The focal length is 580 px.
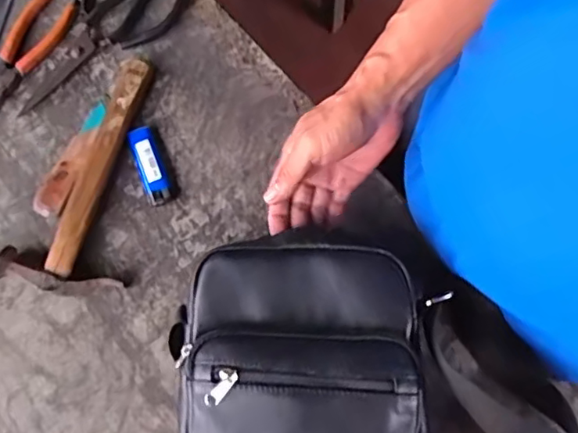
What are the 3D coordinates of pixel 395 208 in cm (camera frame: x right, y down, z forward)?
(10.2, -0.9, 57.3)

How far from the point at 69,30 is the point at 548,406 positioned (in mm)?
581

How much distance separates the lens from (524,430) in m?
0.460

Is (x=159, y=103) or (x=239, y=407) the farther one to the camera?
(x=159, y=103)

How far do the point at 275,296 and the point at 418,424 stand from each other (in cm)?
14.2

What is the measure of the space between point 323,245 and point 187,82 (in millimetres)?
230

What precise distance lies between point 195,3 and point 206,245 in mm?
263

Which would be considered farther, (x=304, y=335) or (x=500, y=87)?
(x=304, y=335)

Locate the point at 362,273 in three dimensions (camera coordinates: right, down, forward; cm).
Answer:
(5.9, 4.6, 48.3)

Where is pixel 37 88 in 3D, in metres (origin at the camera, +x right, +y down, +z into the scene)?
(-0.257, -0.131, 0.567)

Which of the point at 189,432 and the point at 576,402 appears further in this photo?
the point at 576,402

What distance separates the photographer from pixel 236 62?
59.2 cm

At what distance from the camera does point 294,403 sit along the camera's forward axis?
44.2 cm

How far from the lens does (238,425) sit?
1.449 feet

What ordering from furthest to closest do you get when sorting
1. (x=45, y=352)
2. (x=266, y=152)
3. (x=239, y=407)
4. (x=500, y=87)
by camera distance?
(x=266, y=152)
(x=45, y=352)
(x=239, y=407)
(x=500, y=87)

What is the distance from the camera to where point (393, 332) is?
47.3 cm

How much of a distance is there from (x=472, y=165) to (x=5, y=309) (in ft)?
1.385

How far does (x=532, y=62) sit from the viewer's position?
32.9cm

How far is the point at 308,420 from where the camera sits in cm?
44.1

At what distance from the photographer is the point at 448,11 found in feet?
1.406

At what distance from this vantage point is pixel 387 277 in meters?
0.485

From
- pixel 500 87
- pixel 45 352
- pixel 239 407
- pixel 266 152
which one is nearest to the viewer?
pixel 500 87

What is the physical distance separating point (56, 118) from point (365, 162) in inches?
12.27
